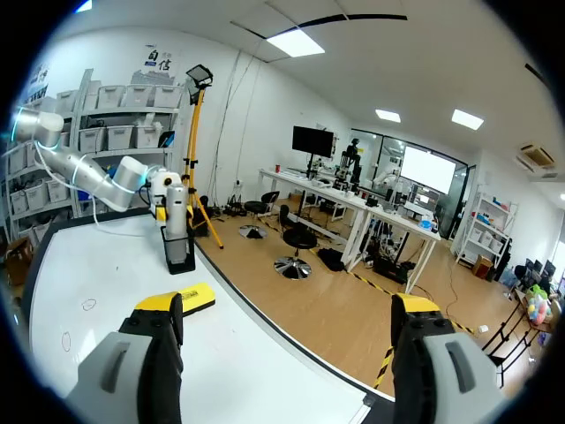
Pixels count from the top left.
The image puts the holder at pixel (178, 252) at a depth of thirty-seven centimetres.
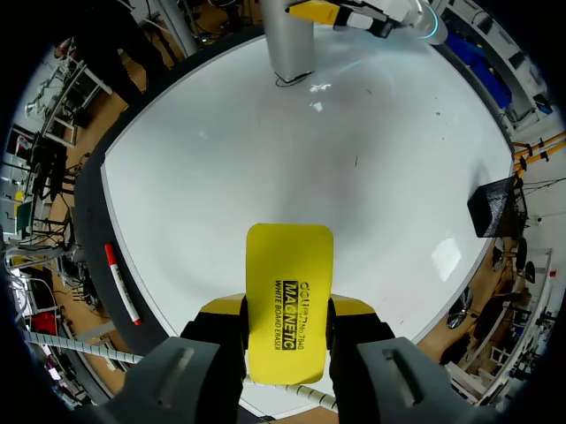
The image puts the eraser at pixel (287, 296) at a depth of nine centimetres.
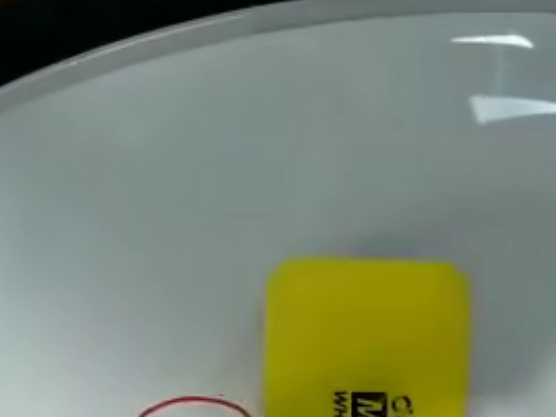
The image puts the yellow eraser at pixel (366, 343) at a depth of nine centimetres.
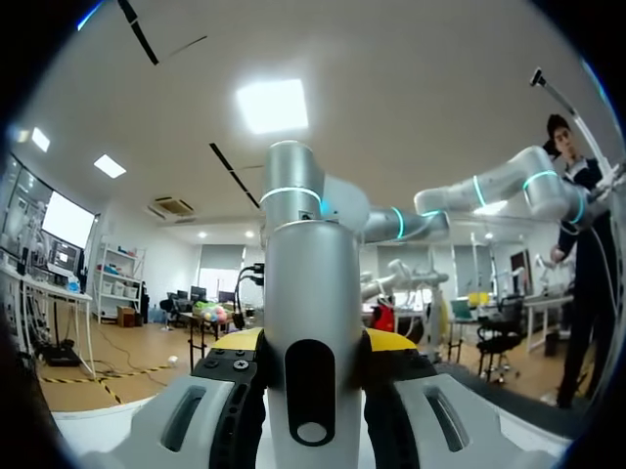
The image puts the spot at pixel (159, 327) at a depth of three hundred twenty-six centimetres.
